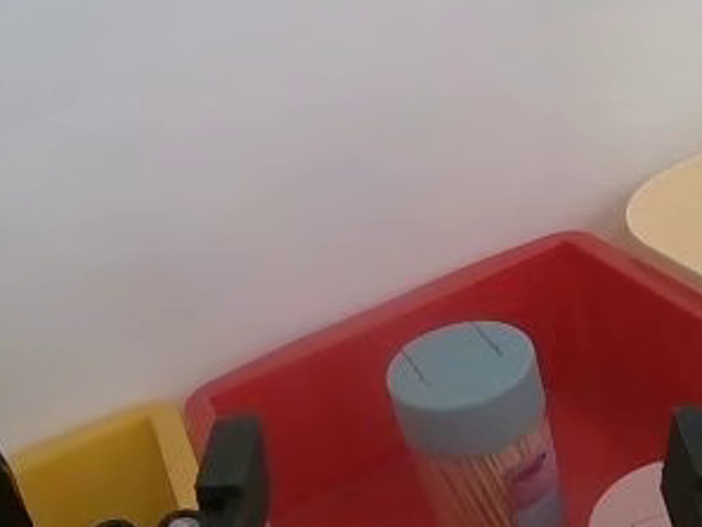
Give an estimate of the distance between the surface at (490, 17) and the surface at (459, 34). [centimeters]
1.4 cm
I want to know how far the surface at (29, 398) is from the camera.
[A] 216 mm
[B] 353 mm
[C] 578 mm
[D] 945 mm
B
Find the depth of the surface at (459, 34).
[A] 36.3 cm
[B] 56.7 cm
A
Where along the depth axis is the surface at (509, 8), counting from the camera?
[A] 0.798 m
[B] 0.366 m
B
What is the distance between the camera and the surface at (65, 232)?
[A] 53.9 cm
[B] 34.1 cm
B
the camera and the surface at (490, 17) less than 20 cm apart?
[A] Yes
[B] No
B
